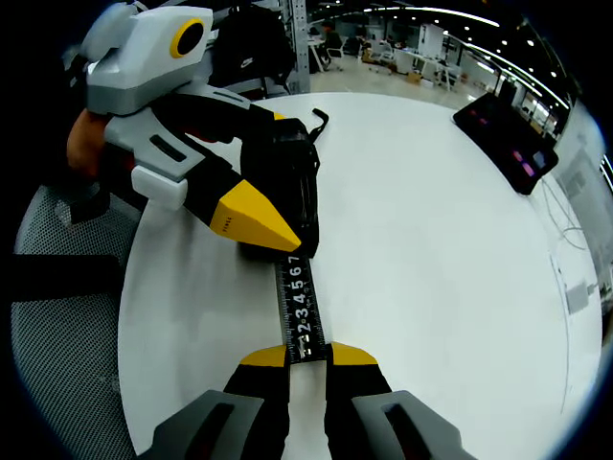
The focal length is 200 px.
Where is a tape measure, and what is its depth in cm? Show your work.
Position in the image: (301, 320)
Edges: (280, 312), (317, 305)
Apparent size = √((317 − 280)² + (312 − 305)²) = 38 px
Physical size ≈ 2.4 cm
Depth = focal length × physical size ÷ apparent size = 200 × 2.4 ÷ 38 = 12.6 cm
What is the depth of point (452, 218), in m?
0.174
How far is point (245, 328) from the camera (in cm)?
13.6
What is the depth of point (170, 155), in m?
0.086
